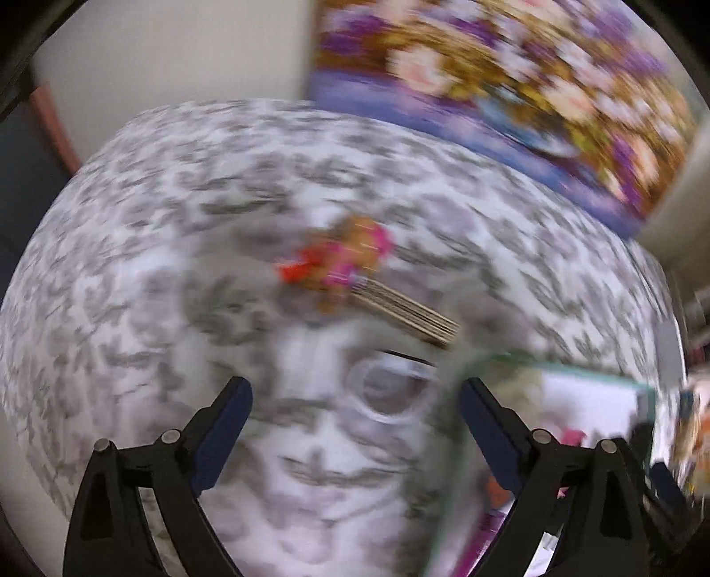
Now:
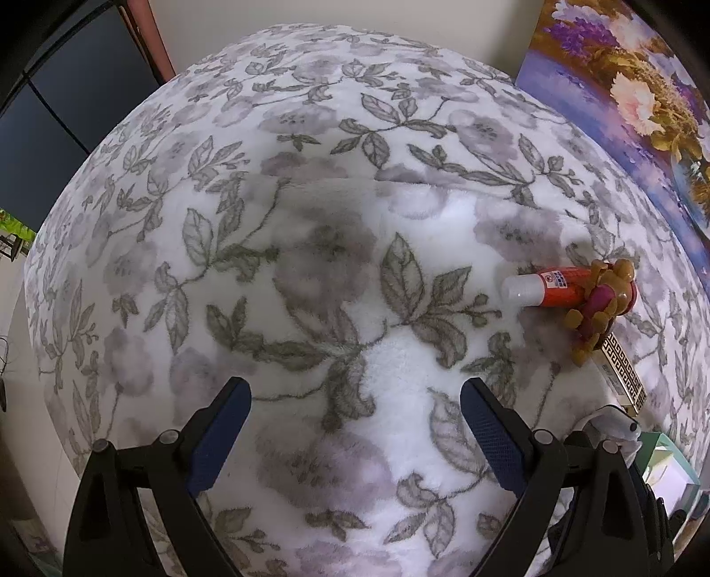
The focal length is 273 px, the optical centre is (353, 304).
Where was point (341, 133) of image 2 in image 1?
[163, 211]
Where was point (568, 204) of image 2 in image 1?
[331, 193]
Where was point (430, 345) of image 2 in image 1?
[207, 333]
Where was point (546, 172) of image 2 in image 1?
[313, 176]
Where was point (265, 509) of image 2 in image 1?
hidden
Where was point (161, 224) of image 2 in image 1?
[74, 303]
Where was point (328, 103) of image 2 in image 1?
[158, 188]
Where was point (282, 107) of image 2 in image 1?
[132, 201]
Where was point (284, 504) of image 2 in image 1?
hidden
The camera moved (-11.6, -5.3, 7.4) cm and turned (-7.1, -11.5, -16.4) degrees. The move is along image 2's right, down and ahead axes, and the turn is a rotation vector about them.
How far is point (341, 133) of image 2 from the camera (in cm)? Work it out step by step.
Same point in image 1: (163, 211)
Lens distortion: too large to triangulate
Estimated depth: about 18.9 cm
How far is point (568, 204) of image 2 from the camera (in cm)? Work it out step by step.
Same point in image 1: (331, 193)
Lens distortion: too large to triangulate
Estimated depth: about 16.5 cm
